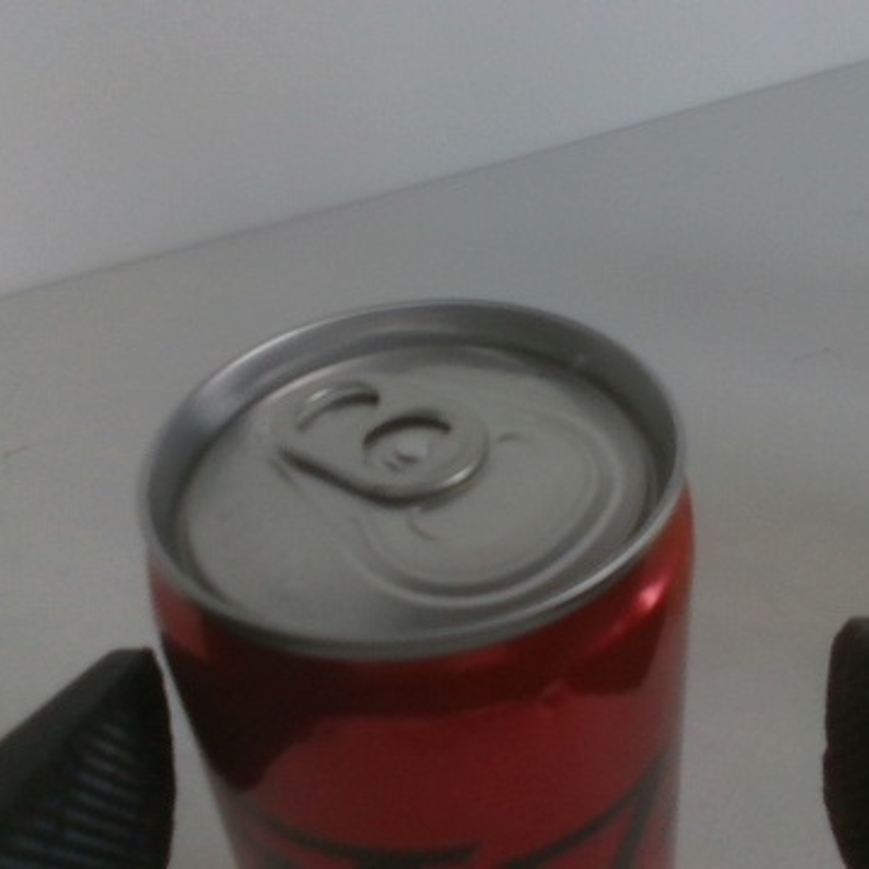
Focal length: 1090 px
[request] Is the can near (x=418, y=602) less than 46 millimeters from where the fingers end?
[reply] Yes
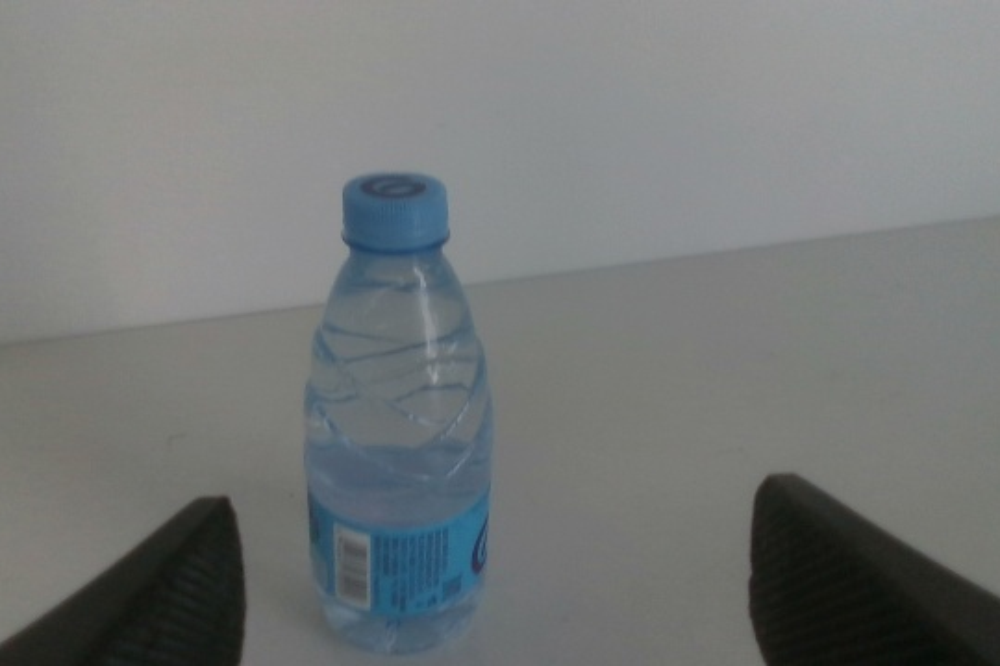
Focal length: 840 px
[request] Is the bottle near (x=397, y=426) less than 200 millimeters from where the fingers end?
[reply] Yes
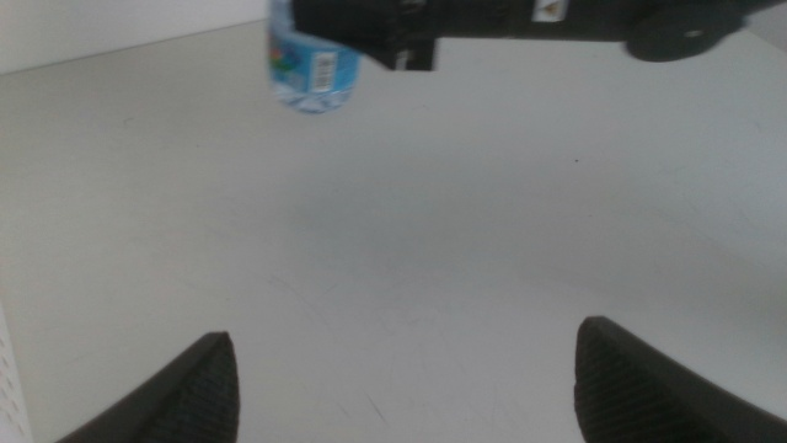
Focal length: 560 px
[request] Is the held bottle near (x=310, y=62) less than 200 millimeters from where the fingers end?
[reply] No
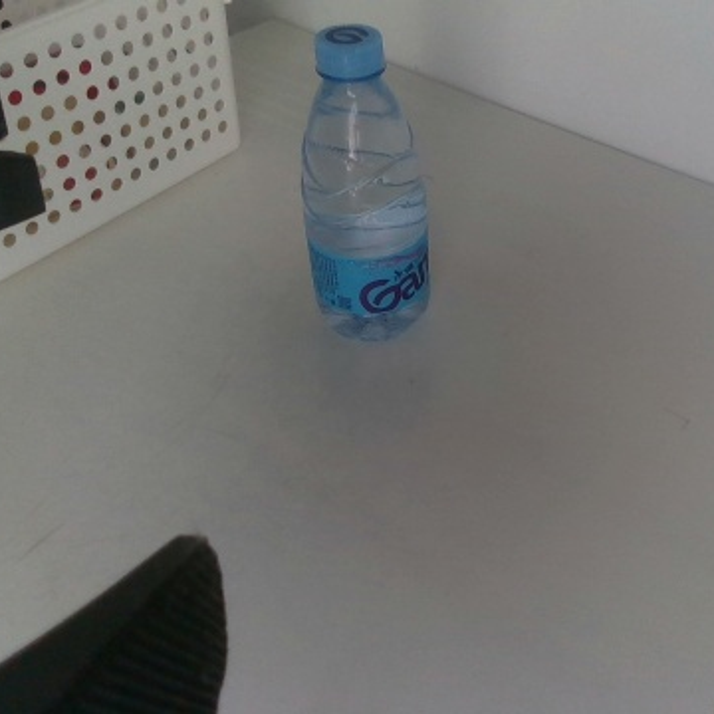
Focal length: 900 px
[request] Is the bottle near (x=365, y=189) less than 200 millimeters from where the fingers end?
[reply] No
